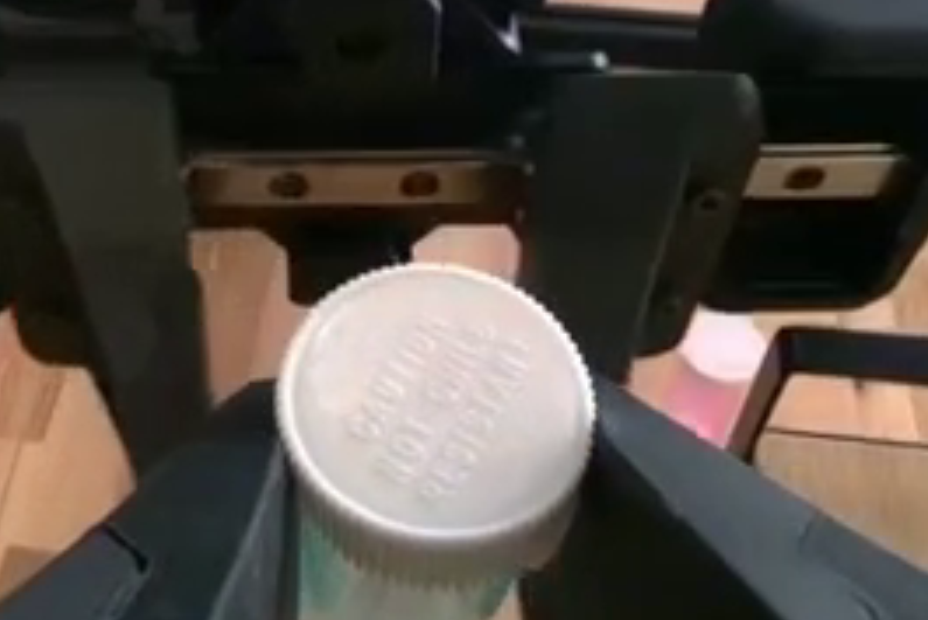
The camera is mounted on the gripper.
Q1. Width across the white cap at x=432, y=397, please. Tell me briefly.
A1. Just about 2.5 cm.

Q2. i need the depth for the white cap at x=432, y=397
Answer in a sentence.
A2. The white cap at x=432, y=397 sits about 9.4 cm away.

